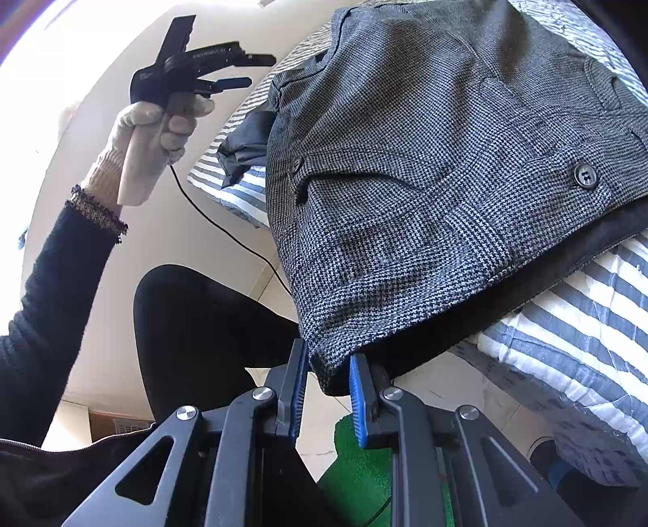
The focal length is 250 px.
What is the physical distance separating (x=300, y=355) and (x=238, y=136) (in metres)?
0.322

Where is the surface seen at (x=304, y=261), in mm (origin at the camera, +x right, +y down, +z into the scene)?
(-12, -11, 144)

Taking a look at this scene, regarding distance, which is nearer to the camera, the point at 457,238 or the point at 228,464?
the point at 228,464

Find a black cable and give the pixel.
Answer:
[227,232]

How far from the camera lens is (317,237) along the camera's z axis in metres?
0.144

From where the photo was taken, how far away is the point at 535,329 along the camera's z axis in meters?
0.081

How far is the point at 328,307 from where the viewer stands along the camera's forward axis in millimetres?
124

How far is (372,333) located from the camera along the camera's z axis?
0.108 meters

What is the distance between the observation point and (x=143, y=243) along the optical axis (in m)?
0.712

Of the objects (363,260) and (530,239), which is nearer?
(530,239)

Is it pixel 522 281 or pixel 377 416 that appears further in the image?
pixel 522 281

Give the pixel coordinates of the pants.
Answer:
(425, 183)

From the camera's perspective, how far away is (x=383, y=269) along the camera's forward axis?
0.397 feet

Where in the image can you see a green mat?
(357,458)

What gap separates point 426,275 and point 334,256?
5.0cm

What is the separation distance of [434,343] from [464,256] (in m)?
0.052

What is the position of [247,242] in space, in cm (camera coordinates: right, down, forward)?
(-30.7, -15.6, 95.6)

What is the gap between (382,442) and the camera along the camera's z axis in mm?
62

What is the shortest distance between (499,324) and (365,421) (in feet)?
0.284

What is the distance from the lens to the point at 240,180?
0.297 meters
